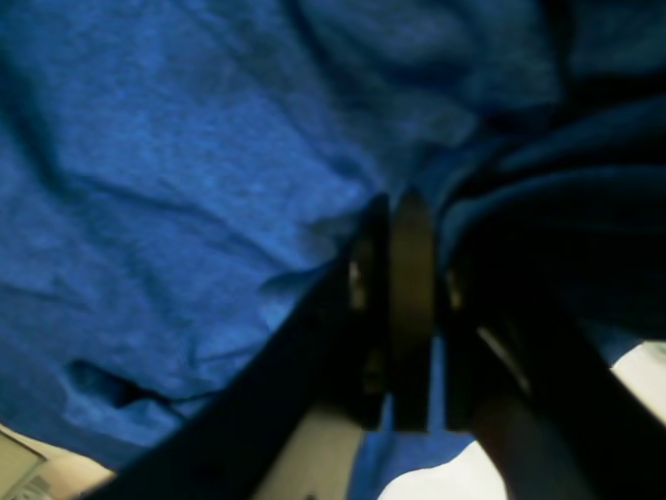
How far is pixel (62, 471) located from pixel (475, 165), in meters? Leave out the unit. 0.658
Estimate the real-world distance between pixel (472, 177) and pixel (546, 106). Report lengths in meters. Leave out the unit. 0.021
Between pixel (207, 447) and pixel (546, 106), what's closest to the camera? pixel (207, 447)
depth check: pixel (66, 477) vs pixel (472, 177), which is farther pixel (66, 477)
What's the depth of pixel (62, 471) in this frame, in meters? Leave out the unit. 0.629
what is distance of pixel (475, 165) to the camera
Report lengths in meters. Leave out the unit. 0.116
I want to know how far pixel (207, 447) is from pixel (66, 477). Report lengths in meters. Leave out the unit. 0.672
